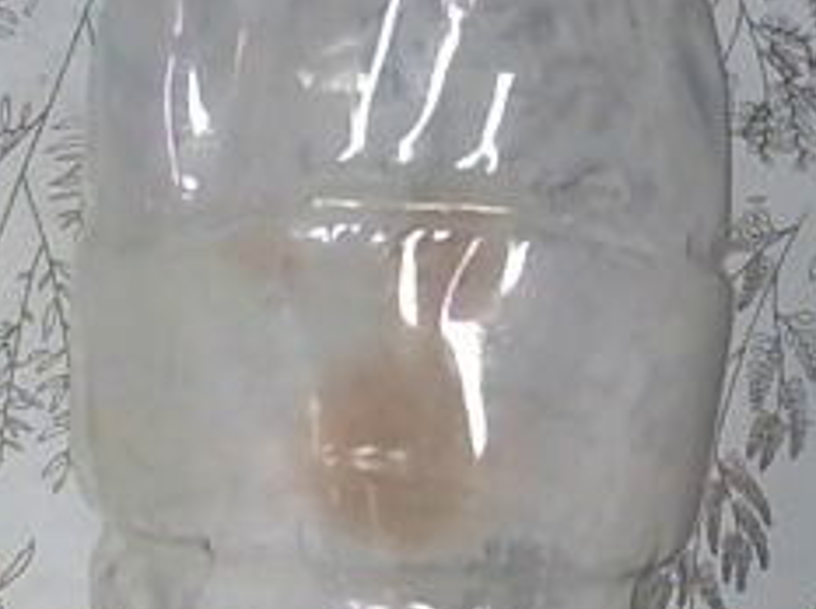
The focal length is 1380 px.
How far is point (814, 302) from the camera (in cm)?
30.1
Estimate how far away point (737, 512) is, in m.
0.287
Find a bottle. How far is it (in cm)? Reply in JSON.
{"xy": [411, 302], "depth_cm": 9.3}
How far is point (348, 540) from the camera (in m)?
0.094
